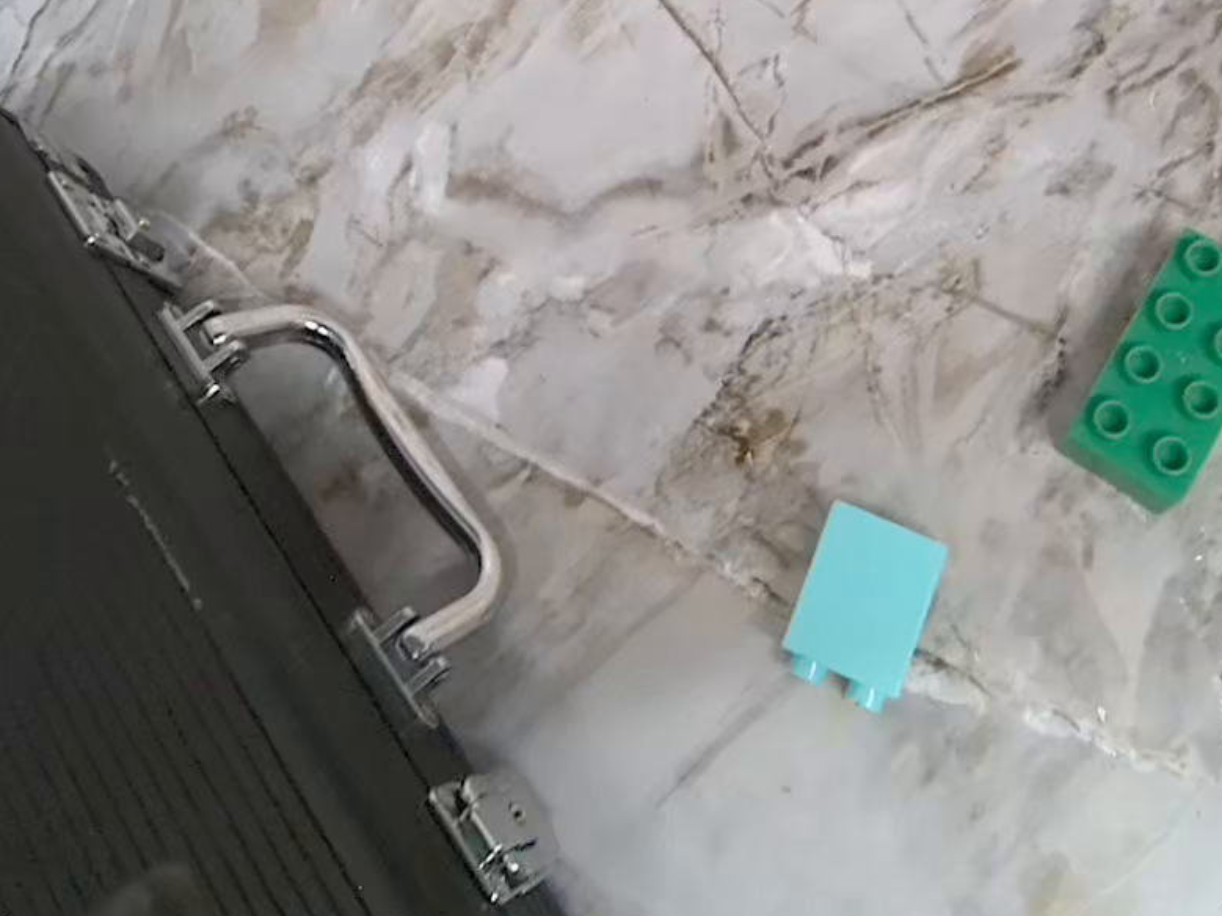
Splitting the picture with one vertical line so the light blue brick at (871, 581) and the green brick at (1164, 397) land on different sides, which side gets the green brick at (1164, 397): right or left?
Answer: right
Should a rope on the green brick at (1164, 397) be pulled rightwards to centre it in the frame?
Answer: no
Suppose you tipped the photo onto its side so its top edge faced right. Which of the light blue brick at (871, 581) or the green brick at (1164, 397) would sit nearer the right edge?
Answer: the green brick
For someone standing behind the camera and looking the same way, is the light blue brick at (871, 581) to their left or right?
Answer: right
